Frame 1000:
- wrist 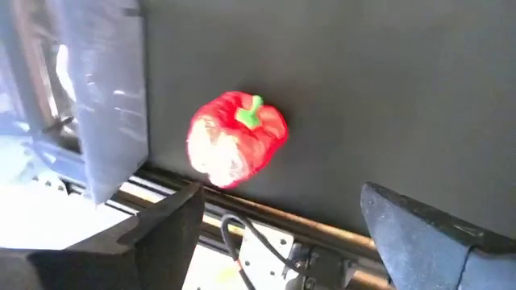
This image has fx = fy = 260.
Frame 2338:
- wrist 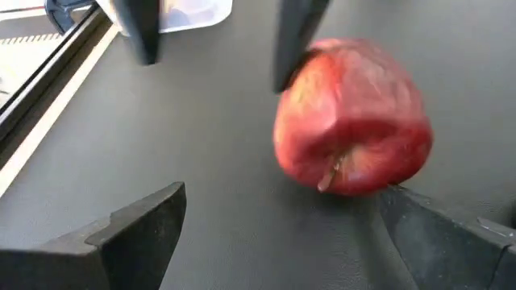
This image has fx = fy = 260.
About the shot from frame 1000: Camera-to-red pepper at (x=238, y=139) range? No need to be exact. 0.18 m.
